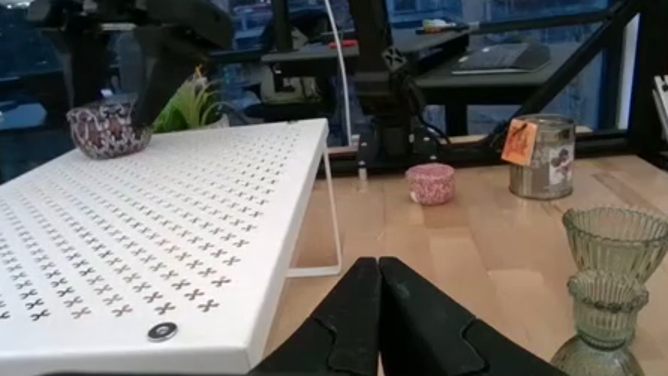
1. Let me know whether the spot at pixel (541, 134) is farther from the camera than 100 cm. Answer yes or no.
No.
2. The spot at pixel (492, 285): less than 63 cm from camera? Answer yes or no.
Yes.
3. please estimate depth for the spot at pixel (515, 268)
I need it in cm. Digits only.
47.2
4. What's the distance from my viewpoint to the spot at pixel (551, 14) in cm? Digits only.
312.7
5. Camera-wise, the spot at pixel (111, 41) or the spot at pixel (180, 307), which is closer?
spot at pixel (180, 307)
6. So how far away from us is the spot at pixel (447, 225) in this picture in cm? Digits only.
57.9
